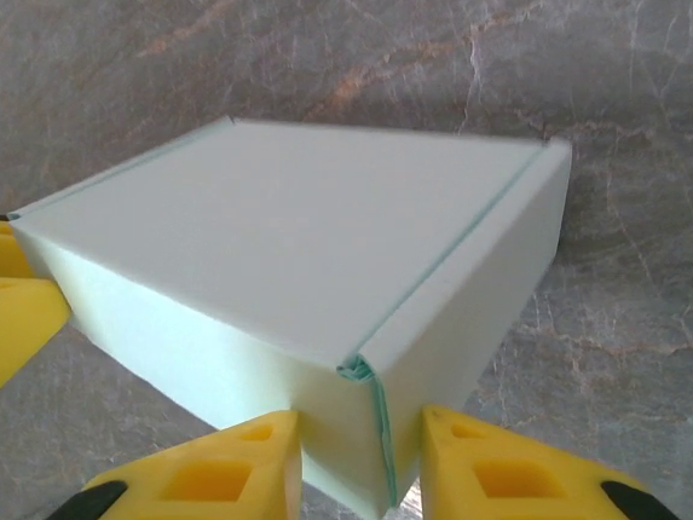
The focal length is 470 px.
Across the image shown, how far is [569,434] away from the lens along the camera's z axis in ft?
0.497

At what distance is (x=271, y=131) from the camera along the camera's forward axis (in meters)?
0.184

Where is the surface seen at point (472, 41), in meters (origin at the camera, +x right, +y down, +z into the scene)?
(0.049, -0.085, 0.179)

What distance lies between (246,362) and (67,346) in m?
0.319

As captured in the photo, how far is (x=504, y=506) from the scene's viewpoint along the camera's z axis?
59mm

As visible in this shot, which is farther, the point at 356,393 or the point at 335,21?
the point at 335,21

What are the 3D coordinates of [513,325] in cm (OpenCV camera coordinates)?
(5.9, 2.3, 16.4)

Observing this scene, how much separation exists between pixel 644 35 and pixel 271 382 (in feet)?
0.505

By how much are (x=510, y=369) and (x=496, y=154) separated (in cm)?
7.6

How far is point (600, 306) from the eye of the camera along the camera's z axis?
0.486ft

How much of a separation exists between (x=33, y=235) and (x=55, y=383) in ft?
0.864

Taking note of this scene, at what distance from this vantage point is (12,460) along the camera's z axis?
0.391 m

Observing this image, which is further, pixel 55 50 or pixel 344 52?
pixel 55 50

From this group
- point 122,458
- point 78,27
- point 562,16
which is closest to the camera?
point 562,16

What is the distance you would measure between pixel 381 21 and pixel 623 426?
0.598 feet

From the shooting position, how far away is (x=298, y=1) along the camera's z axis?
9.28 inches

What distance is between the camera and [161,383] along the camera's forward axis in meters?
0.134

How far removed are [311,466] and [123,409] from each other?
248 mm

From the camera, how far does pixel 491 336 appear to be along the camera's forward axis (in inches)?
4.64

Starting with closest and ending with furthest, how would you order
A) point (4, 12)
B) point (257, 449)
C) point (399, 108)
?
point (257, 449) < point (399, 108) < point (4, 12)

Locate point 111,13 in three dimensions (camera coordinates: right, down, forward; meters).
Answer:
(-0.172, -0.181, 0.346)

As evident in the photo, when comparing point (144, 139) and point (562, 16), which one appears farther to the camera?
point (144, 139)

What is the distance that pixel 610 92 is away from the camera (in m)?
0.150
